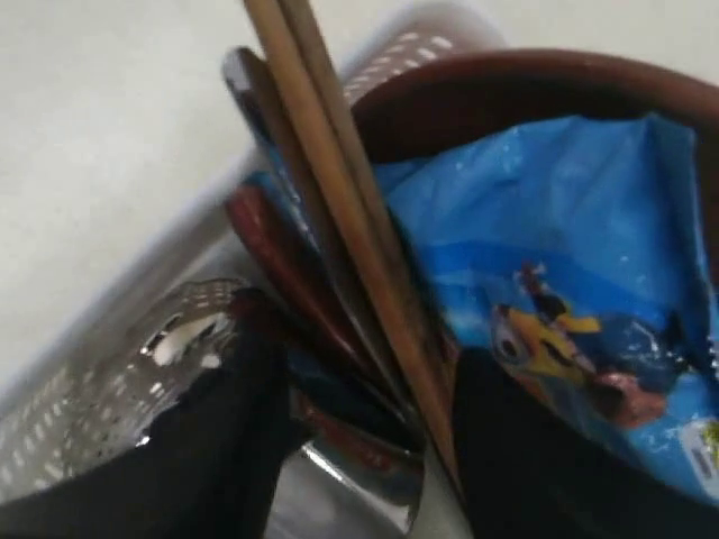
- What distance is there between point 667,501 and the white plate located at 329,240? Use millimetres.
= not in this picture
- Distance, point 591,504 to point 167,271? Use millimetres.
= 154
- Point to the brown plate.
= 528,97
